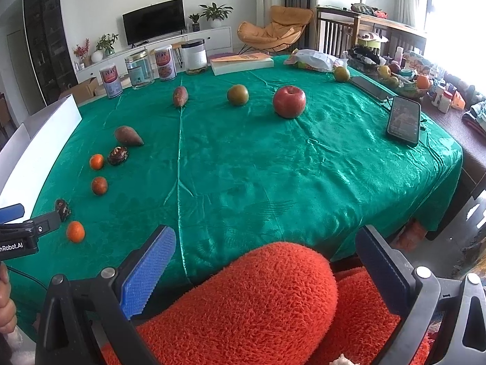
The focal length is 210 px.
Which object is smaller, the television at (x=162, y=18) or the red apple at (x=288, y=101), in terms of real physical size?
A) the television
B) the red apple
B) the red apple
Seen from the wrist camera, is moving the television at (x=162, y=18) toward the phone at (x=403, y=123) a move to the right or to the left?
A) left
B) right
B) right
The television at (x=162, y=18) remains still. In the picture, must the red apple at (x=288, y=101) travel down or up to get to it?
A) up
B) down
A) up
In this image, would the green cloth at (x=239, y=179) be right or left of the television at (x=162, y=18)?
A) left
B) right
B) right
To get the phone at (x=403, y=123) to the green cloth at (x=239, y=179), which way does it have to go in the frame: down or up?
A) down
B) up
A) down
